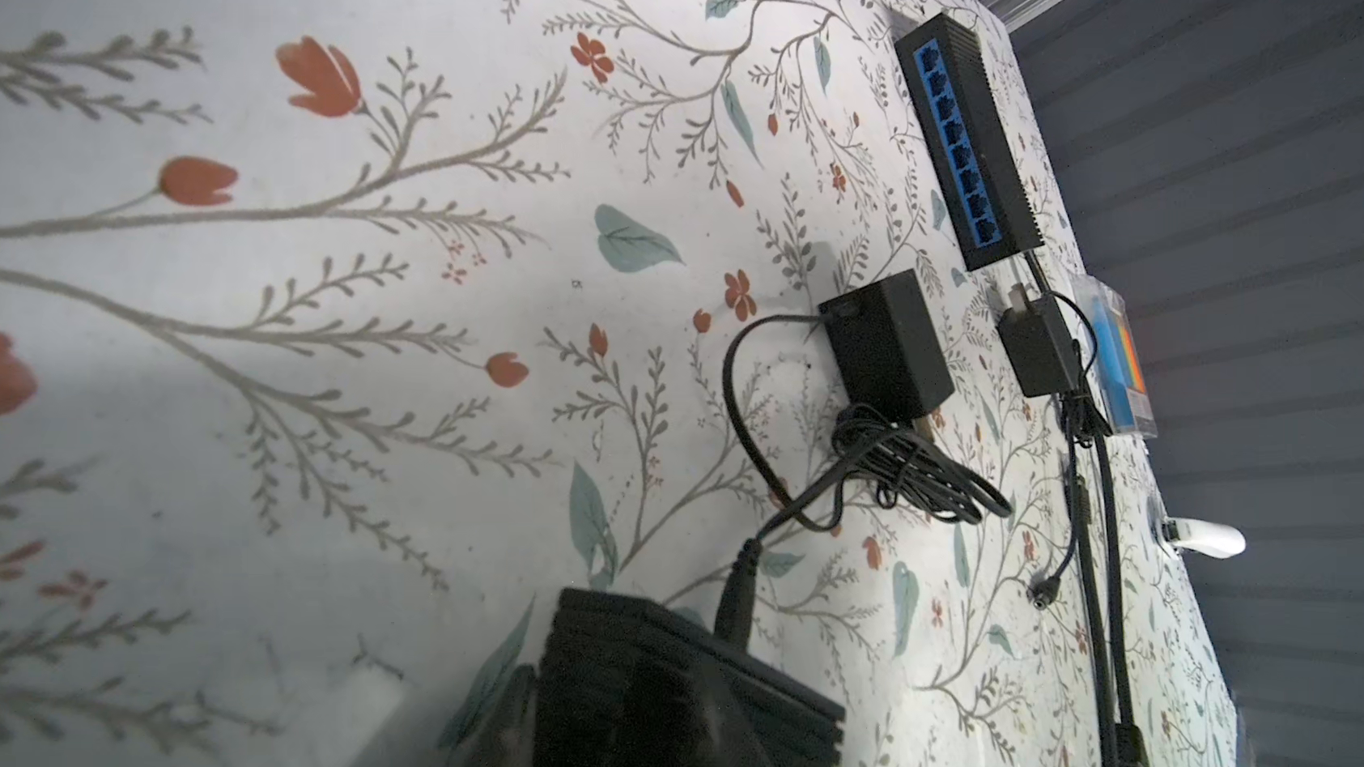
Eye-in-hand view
(1) Using screen coordinates where y increases downward, is the dy needed to move a cursor from the smaller adapter at pixel <1034, 336> to the black ribbed network switch at pixel <937, 49> negative or positive?
(1) positive (2) negative
Solution: (2) negative
(2) With +z pointing forward from the camera, does the power adapter at pixel <878, 322> have the lesser z coordinate compared with the smaller adapter at pixel <1034, 336>?
(1) yes (2) no
Solution: (1) yes
(3) After applying np.flipud to the image, which would appear higher, the smaller adapter at pixel <1034, 336> or the black ribbed network switch at pixel <937, 49>?
(1) the smaller adapter (2) the black ribbed network switch
Solution: (1) the smaller adapter
